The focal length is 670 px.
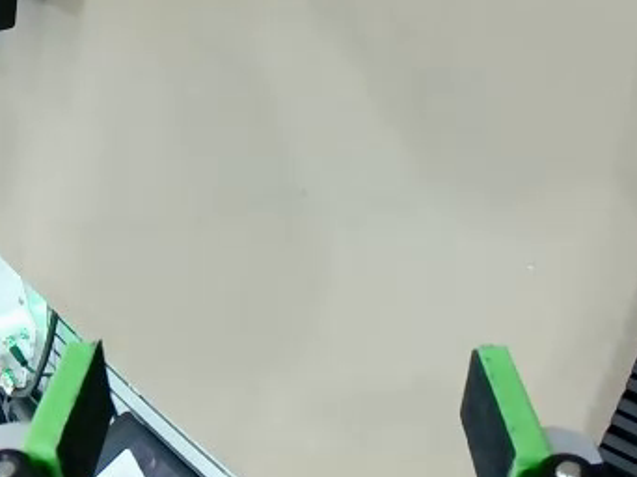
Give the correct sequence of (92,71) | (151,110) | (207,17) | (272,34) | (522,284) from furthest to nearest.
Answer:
(92,71) > (151,110) > (207,17) > (272,34) > (522,284)

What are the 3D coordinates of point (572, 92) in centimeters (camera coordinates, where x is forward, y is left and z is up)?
(23.8, -9.8, 5.4)

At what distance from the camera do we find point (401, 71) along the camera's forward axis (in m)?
0.29

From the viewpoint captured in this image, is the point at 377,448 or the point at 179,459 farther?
the point at 179,459

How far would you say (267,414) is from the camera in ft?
1.26

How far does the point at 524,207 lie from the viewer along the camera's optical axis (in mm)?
261

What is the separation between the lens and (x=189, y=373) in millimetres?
427

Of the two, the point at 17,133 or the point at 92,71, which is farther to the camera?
the point at 17,133

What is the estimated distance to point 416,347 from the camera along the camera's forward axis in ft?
1.01

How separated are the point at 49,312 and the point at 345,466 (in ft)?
1.99

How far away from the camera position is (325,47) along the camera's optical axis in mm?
310

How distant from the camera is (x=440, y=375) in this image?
302 mm

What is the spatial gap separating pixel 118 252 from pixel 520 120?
0.31m

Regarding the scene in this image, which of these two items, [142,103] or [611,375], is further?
[142,103]

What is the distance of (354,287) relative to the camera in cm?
32.5

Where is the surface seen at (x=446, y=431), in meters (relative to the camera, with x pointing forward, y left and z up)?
(0.305, -0.061, -0.092)

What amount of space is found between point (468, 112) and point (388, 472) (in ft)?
0.61

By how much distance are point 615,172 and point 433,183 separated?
0.08 m

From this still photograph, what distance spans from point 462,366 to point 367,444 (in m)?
0.08

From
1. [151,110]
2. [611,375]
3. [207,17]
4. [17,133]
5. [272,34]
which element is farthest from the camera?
[17,133]

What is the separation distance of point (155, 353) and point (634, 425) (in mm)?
324

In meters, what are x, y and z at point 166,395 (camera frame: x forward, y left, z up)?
(0.451, 0.105, -0.112)

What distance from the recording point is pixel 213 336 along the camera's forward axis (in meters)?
0.40
